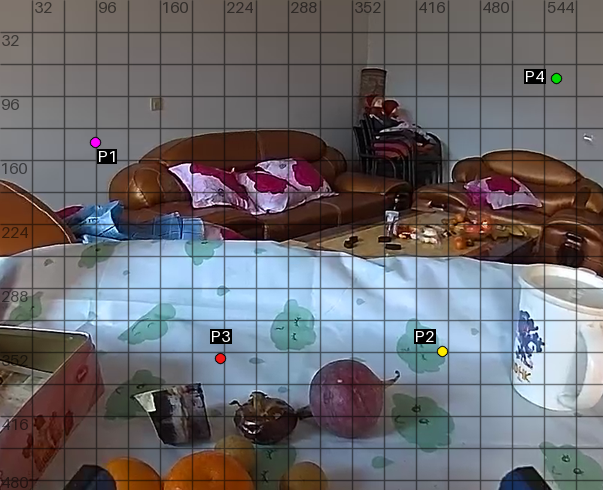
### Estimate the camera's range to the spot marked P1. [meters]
2.63 m.

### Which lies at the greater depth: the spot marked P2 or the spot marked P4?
The spot marked P4.

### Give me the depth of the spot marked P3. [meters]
0.39 m.

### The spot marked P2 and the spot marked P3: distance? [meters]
0.20 m.

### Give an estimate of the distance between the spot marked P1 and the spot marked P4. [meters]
3.72 m.

